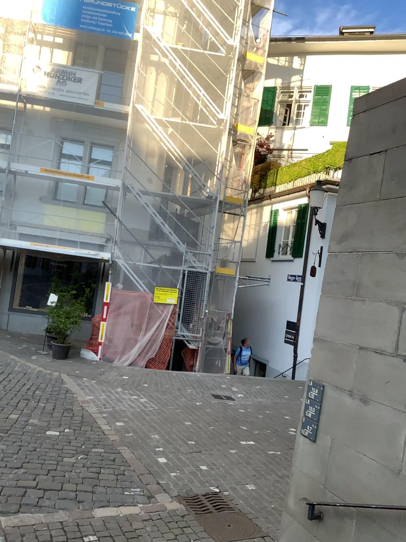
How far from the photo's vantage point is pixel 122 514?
414cm

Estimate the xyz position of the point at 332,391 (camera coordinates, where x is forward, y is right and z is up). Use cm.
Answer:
(272, 78, -76)

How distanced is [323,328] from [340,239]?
58 centimetres

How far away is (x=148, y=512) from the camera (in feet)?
14.0

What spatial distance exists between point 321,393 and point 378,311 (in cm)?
66

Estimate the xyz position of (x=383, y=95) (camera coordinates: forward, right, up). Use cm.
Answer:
(279, 111, 104)

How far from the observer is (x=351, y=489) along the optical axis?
246 centimetres

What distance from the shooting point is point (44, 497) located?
4230 mm

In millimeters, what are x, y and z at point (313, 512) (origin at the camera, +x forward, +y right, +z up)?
(2715, 665, -1482)

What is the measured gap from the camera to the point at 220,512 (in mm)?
4453

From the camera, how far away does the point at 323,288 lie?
9.67 ft

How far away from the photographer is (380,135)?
2740 mm

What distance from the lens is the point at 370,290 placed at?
2.60 meters

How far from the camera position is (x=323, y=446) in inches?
107
